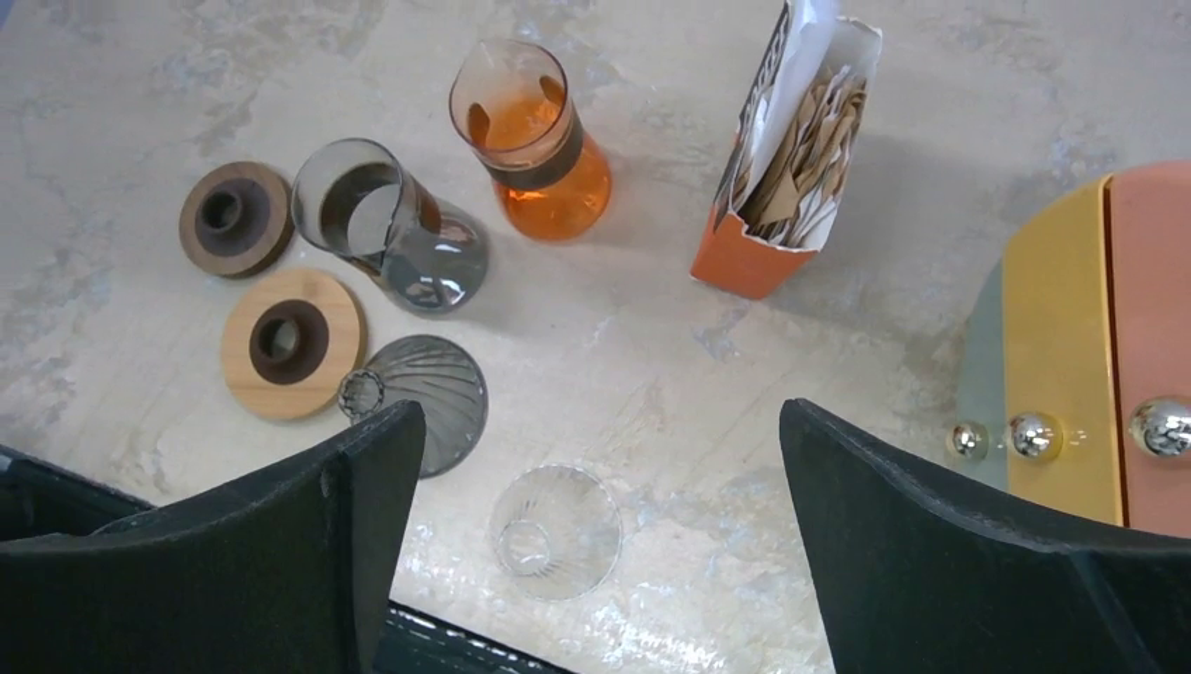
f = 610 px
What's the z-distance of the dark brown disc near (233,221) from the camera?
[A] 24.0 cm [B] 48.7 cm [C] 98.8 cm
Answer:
[B]
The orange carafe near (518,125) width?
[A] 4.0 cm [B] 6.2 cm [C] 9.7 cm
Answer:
[B]
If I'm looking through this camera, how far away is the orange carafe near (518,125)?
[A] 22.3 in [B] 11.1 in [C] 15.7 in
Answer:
[C]
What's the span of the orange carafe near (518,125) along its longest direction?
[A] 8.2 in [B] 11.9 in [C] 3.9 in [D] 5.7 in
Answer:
[D]
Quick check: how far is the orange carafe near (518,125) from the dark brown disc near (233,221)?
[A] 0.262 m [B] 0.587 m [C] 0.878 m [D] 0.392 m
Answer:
[A]
